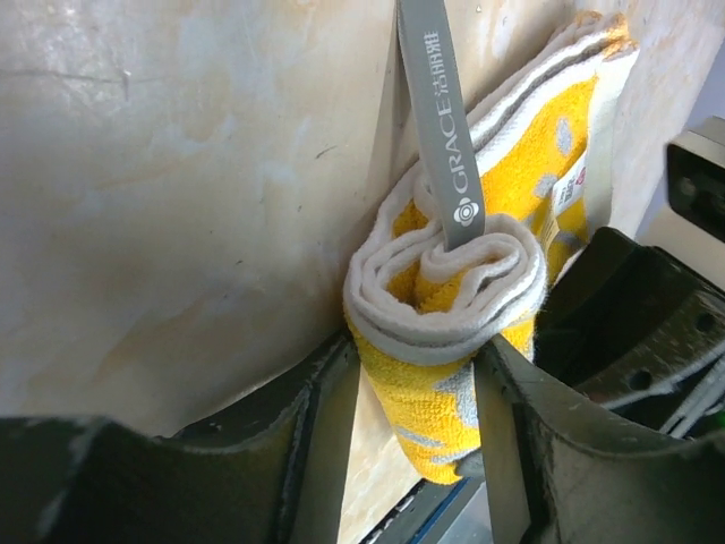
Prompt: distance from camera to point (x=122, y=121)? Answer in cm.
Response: Approximately 8cm.

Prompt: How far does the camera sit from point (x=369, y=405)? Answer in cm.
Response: Approximately 19cm.

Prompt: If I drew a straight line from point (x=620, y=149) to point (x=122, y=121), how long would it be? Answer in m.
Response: Approximately 0.35m.

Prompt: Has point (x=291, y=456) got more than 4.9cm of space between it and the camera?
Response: Yes.

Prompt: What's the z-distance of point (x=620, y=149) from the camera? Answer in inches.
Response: Approximately 13in.

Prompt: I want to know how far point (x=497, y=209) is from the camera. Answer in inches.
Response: Approximately 6in.

